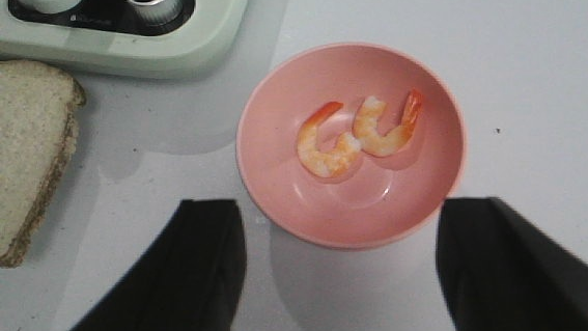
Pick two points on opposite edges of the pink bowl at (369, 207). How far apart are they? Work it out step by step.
True span ≈ 13.3 cm
Opposite edges: (236, 146), (465, 146)
Span in pixels = 465 − 236 = 229 px
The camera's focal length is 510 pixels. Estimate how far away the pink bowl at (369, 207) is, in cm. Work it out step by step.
Distance = focal length × true span / span in pixels = 510 × 13.3 / 229 = 29.6 cm
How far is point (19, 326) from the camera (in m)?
0.307
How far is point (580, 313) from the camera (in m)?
0.073
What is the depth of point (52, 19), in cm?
35.4
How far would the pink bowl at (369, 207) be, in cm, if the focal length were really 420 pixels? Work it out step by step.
Distance = focal length × true span / span in pixels = 420 × 13.3 / 229 = 24.4 cm
